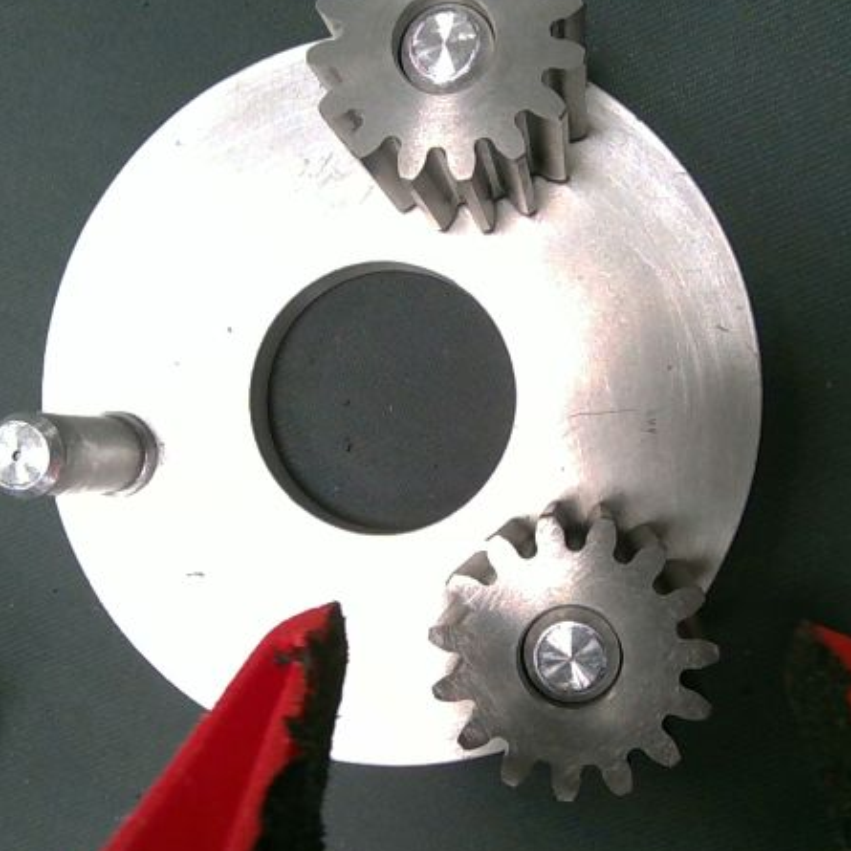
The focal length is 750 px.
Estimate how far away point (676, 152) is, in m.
0.13
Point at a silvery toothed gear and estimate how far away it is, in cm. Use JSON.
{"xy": [456, 90], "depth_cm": 10.8}
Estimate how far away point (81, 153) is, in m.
0.15
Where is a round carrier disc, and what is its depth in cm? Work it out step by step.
Position in the image: (243, 211)
Edges: (44, 366), (751, 463)
Apparent span = sqrt((751 - 44)**2 + (463 - 366)**2) = 714 px
Real span ~ 13.2 cm
Distance = focal length * real span / apparent span = 750 * 13.2 / 714 = 13.9 cm
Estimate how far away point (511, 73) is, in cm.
10.6
